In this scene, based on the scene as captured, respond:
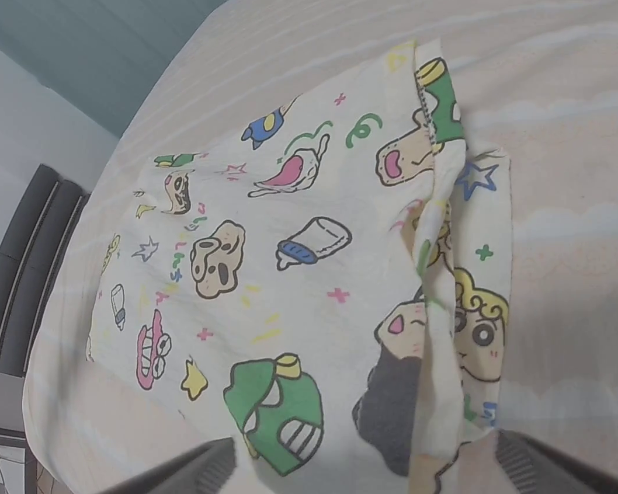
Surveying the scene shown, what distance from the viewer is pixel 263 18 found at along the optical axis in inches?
21.12

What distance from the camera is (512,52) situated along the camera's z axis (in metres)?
0.168

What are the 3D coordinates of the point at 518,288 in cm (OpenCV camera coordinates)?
(8.2, 1.4, 10.1)

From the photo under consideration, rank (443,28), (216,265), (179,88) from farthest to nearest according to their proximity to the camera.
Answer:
(179,88)
(443,28)
(216,265)

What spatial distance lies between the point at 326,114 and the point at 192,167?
12.1 cm

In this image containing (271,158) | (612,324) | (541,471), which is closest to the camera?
(541,471)

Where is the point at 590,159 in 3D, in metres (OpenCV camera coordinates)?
(0.135, -0.049, 0.109)

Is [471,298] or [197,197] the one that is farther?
[197,197]

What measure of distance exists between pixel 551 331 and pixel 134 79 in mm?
2291

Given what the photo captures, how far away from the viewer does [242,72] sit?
410mm

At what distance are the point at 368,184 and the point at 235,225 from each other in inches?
3.07

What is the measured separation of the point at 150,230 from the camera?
0.731 feet

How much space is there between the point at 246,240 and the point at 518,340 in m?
0.137

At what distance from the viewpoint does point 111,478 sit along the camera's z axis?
0.608 feet

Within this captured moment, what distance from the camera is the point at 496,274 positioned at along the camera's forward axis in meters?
0.108

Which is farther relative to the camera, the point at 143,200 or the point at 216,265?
the point at 143,200

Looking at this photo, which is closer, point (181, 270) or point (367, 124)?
point (367, 124)

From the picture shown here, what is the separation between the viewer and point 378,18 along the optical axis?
0.952ft

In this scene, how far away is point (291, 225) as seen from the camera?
6.06 inches

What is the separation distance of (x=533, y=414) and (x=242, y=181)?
19.3 cm

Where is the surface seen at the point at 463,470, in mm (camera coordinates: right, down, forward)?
(54, 79, 81)

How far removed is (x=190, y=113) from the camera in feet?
1.444
